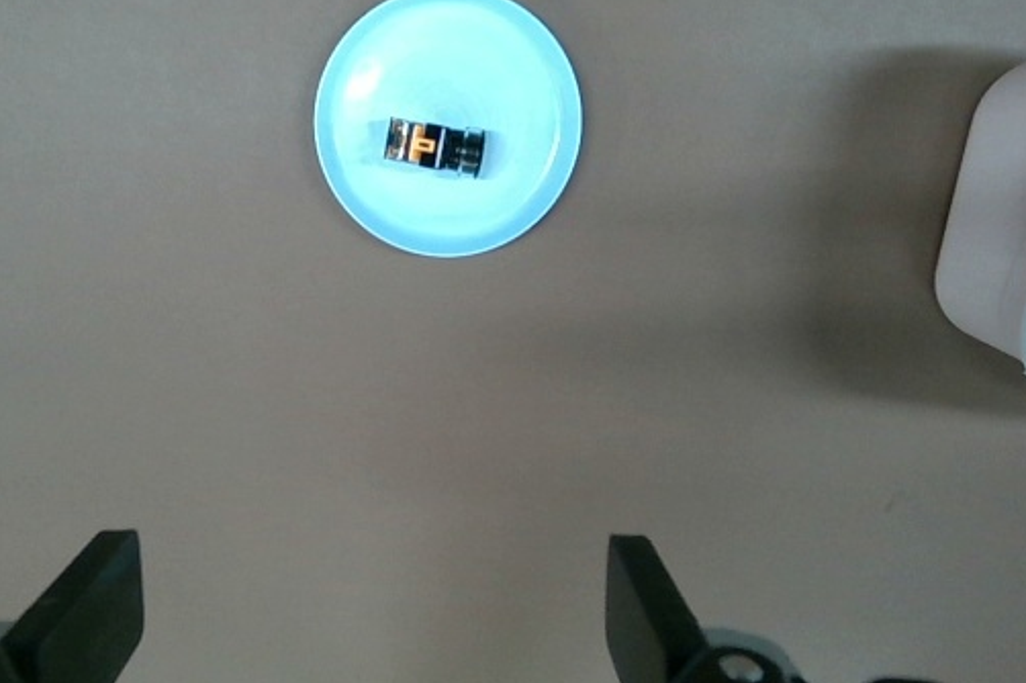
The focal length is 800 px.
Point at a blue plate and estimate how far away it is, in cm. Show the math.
Location: (450, 56)
Edges: (315, 121), (581, 121)
Apparent span = 581 - 315 = 266 px
Real span ≈ 18.6 cm
Distance from the camera = focal length * real span / apparent span = 800 * 18.6 / 266 = 55.9 cm
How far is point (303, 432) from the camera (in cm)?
61.6
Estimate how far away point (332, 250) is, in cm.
58.9
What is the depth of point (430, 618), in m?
0.643
